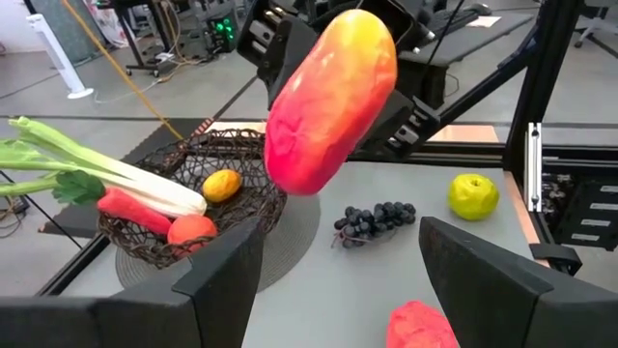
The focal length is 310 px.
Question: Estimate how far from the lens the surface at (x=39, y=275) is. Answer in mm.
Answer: 1704

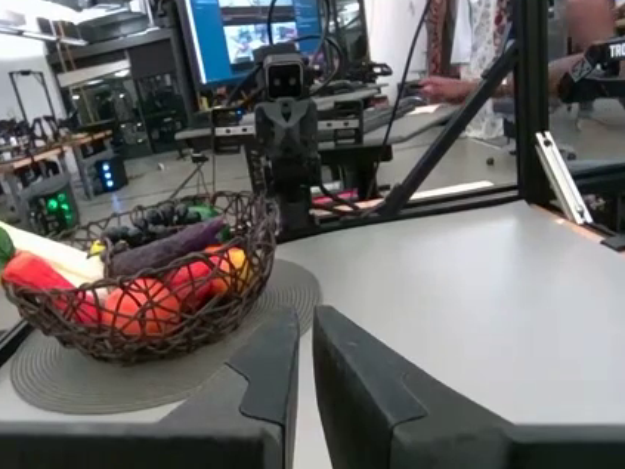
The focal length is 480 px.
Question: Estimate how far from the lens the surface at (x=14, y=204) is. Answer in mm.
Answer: 4594

